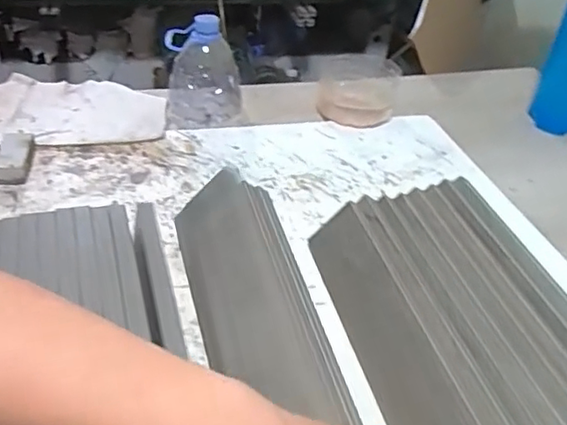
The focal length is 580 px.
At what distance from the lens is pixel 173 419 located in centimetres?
26.2

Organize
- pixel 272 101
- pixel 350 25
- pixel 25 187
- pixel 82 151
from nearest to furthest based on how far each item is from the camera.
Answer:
pixel 25 187
pixel 82 151
pixel 272 101
pixel 350 25

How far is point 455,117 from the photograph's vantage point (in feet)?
2.902

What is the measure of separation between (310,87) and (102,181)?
373 millimetres

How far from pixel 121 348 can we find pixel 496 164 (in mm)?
603

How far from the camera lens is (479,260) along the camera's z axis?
53.7 cm

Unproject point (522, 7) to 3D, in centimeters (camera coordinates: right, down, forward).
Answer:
(58.1, -51.1, 145.1)

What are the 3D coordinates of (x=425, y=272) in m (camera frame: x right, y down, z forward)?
(0.117, 0.047, 0.520)

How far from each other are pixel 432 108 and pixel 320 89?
0.549ft

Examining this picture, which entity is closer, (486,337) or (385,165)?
(486,337)

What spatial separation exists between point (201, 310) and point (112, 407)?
21.8 centimetres

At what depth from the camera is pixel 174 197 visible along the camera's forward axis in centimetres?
63.0

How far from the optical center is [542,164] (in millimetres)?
780

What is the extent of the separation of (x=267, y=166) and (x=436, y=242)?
228mm

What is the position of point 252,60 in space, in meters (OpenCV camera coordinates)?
(-0.095, -0.456, 1.678)

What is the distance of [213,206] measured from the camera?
1.720ft

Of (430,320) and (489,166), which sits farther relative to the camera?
(489,166)

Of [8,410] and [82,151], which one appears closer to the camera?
[8,410]

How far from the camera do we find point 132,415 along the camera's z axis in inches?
10.20

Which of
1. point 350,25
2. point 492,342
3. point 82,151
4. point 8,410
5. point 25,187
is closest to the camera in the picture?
point 8,410

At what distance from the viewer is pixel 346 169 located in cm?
71.1

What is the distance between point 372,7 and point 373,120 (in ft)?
3.787

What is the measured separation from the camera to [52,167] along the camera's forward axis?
637 mm
